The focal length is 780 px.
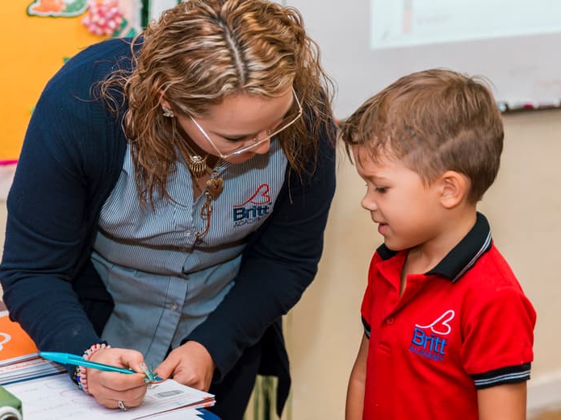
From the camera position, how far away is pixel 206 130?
1.13m

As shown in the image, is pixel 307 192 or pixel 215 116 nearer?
pixel 215 116

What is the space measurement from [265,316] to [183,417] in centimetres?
41

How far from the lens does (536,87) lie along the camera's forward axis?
7.61 feet

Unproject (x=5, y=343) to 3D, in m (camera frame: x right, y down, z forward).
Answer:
(-0.44, 0.22, 1.27)

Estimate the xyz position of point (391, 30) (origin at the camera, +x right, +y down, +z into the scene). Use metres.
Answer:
(0.29, -0.48, 2.07)

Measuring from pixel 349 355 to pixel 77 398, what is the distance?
1372mm

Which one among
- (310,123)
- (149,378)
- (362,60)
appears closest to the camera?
(149,378)

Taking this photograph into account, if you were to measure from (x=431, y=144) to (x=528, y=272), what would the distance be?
1575mm

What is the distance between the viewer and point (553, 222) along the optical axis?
8.45 ft

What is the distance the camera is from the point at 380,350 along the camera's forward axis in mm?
1233

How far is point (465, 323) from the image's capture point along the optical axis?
1127 millimetres

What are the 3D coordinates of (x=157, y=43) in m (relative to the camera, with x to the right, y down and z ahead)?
(-0.17, -0.24, 1.11)

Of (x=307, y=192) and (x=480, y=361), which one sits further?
(x=307, y=192)

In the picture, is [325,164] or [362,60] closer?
[325,164]

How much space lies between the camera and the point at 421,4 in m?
2.11

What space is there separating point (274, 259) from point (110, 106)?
439mm

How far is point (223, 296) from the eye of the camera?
145 centimetres

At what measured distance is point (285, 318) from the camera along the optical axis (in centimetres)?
217

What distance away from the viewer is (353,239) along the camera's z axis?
2.22 m

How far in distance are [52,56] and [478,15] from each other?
46.6 inches

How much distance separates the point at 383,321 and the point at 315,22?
3.11 ft

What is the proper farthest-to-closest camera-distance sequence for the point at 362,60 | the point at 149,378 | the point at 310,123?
the point at 362,60, the point at 310,123, the point at 149,378
